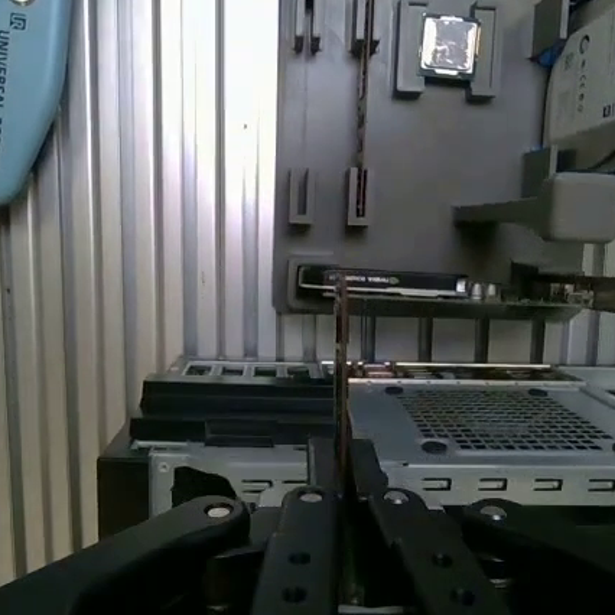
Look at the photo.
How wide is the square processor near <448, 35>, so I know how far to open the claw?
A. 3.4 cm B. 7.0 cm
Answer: A. 3.4 cm
